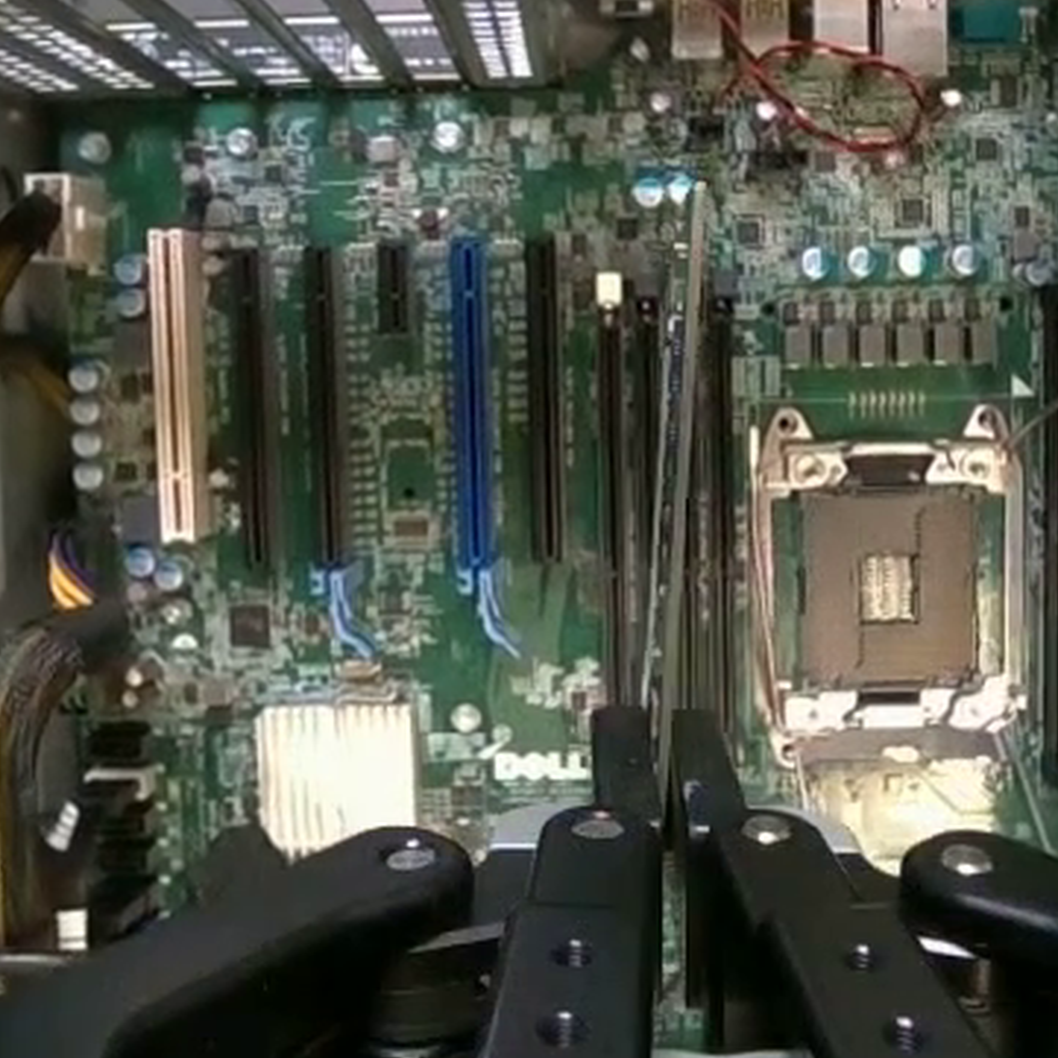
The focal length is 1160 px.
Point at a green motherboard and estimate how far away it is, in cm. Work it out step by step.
Location: (388, 625)
Edge pixels: (77, 449), (1009, 449)
Size in the image = 1009 - 77 = 932 px
Physical size ≈ 25.9 cm
Depth = focal length · physical size / size in the image = 1160 · 25.9 / 932 = 32.2 cm
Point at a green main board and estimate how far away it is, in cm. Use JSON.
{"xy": [505, 168], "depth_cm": 32.2}
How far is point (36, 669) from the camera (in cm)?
25.3
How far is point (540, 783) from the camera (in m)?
0.331
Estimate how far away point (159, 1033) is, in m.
0.080
